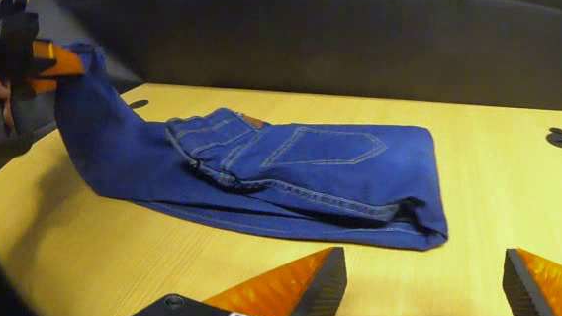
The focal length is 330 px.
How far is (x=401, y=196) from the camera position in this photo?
26.6 centimetres

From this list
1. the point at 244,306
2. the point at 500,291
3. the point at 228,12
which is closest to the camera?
the point at 244,306

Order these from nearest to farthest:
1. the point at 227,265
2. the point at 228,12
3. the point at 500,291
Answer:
the point at 500,291
the point at 227,265
the point at 228,12

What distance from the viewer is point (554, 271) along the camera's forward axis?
0.09 metres

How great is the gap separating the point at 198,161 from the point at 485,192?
1.054 feet

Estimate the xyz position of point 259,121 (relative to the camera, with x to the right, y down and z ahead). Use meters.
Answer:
(-0.032, -0.057, 0.456)

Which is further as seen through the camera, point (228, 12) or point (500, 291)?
point (228, 12)

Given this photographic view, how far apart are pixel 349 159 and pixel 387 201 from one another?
0.241 feet

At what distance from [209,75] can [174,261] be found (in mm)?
490

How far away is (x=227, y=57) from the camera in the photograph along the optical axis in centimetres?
62.3

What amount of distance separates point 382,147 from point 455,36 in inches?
10.38

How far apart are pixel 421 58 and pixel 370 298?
0.43 m

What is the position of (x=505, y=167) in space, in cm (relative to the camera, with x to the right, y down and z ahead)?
(27.5, 2.2, 32.3)

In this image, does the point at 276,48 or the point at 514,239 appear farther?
the point at 276,48

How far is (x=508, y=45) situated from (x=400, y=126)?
0.25m

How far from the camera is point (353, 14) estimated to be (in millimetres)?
456

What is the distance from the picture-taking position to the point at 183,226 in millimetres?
343

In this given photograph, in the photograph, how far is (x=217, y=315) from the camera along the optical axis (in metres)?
0.09

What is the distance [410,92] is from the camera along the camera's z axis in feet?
1.71

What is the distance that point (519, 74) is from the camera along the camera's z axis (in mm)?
403

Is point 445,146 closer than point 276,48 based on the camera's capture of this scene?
Yes

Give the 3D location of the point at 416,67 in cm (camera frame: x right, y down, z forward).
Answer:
(22.4, -17.5, 48.1)

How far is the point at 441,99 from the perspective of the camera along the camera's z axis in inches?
19.90
